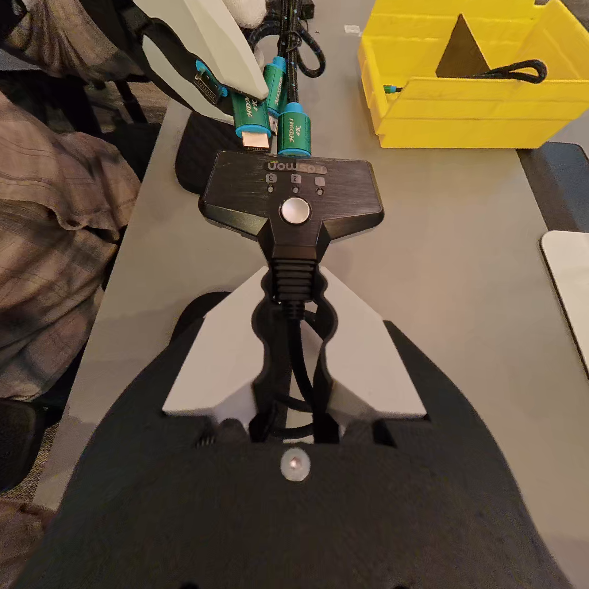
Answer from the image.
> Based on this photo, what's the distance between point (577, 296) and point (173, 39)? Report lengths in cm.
48.0
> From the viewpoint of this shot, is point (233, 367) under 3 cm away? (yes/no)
No.
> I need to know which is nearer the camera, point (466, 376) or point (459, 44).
point (466, 376)
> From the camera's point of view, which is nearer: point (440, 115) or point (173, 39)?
point (173, 39)
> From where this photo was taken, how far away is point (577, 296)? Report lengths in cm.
31.0
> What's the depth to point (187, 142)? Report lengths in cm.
35.1
